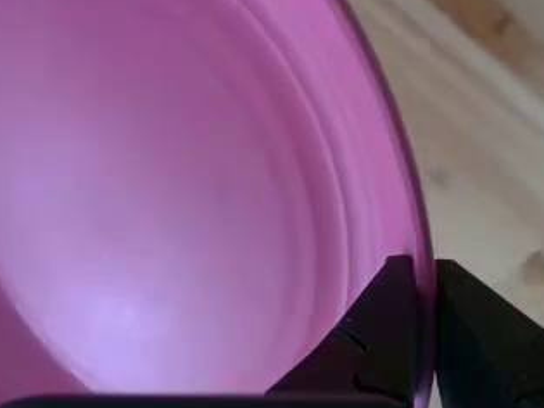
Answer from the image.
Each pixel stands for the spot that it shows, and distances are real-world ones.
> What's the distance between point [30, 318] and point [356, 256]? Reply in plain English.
The distance is about 0.12 m.
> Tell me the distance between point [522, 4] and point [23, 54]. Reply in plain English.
Somewhere around 0.15 m.
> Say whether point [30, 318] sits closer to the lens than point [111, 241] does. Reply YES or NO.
NO
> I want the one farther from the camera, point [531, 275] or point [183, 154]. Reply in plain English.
That's point [531, 275].
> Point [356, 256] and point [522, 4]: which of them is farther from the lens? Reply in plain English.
Point [522, 4] is further away.
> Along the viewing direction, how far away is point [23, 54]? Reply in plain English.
Looks like 0.15 m.
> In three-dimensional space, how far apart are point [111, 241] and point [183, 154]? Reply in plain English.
That's roughly 0.04 m.
